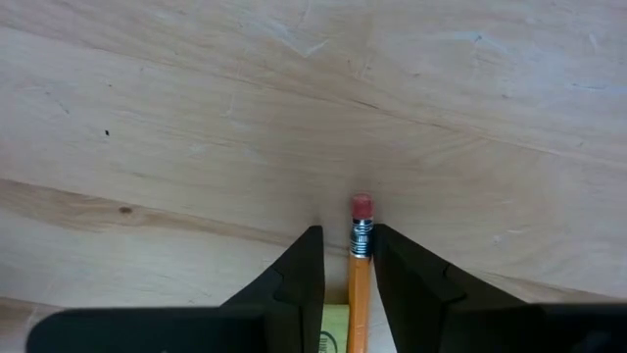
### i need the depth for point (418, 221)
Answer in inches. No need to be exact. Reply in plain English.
Point (418, 221) is at a depth of 4 in.

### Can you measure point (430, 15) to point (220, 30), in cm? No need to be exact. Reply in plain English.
The real-world distance between point (430, 15) and point (220, 30) is approximately 6 cm.

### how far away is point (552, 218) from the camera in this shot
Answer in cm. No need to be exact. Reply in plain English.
Relative to the camera, point (552, 218) sits at a depth of 10 cm.

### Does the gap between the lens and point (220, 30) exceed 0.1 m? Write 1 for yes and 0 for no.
0

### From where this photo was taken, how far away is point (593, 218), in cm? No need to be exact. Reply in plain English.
The z-distance from the camera to point (593, 218) is 10 cm.

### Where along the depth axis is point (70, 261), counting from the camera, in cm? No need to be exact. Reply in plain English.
From where the picture was taken, point (70, 261) is about 11 cm away.

